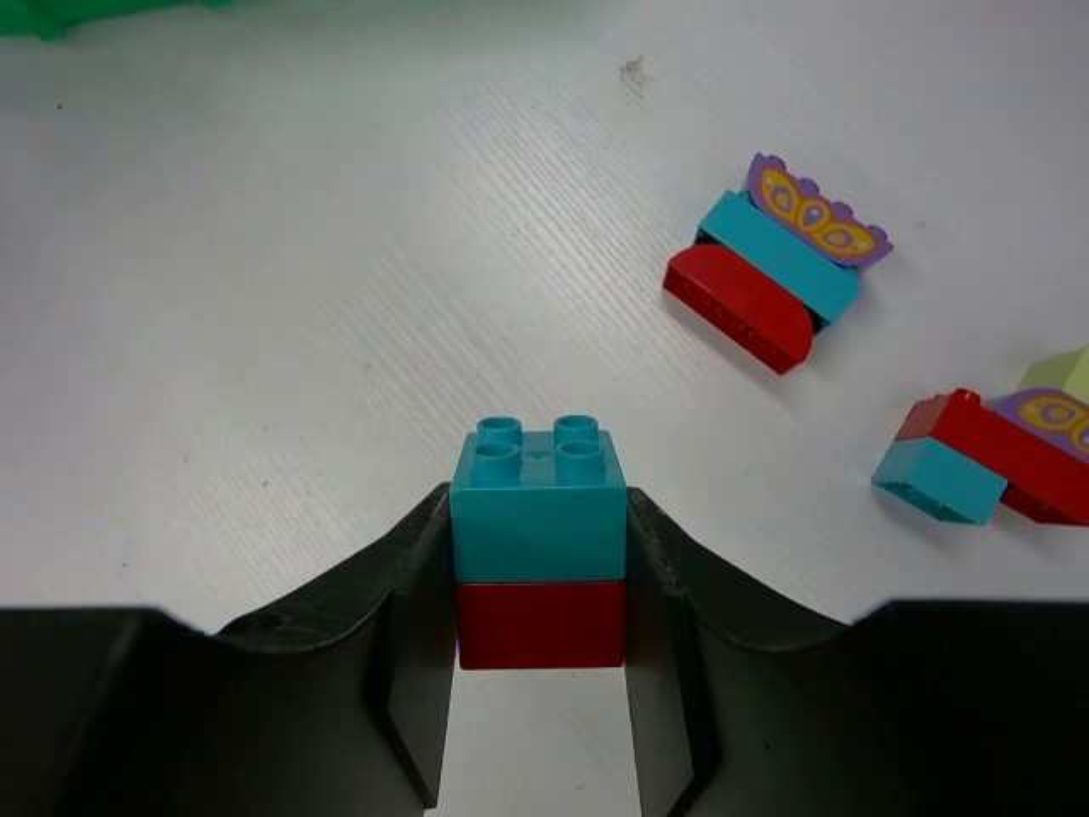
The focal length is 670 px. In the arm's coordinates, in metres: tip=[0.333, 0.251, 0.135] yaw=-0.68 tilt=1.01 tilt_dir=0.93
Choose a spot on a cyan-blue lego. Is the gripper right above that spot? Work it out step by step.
Cyan-blue lego: at (538, 497)
Going straight down, the gripper lands at: (538, 499)
Gap right in the image ~ 0.002 m
Gap up in the image ~ 0.000 m
Image right, in the arm's axes = (cos(yaw), sin(yaw)) = (cos(-0.68), sin(-0.68)) = (0.778, -0.629)
Image up, in the arm's axes = (-sin(yaw), cos(yaw)) = (0.629, 0.778)
Move = gap right * image right + gap up * image up = 0.002 * (0.778, -0.629) + 0.000 * (0.629, 0.778) = (0.002, -0.001) m
Goal = tip + move = (0.333, 0.251) + (0.002, -0.001) = (0.335, 0.250) m
Distance to move = sqrt(0.002**2 + (-0.001)**2) = 0.002 m
Lined up (within 0.02 m)? 0.002 < 0.02, so yes
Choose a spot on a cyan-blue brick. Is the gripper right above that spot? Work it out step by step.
Cyan-blue brick: at (819, 281)
Going straight down, the gripper lands at: (538, 499)
Gap right in the image ~ 0.097 m
Gap up in the image ~ 0.081 m
Image right, in the arm's axes = (cos(yaw), sin(yaw)) = (cos(-0.68), sin(-0.68)) = (0.778, -0.629)
Image up, in the arm's axes = (-sin(yaw), cos(yaw)) = (0.629, 0.778)
Move = gap right * image right + gap up * image up = 0.097 * (0.778, -0.629) + 0.081 * (0.629, 0.778) = (0.126, 0.002) m
Goal = tip + move = (0.333, 0.251) + (0.126, 0.002) = (0.459, 0.253) m
Distance to move = sqrt(0.126**2 + 0.002**2) = 0.126 m
Lined up (within 0.02 m)? 0.126 >= 0.02, so no
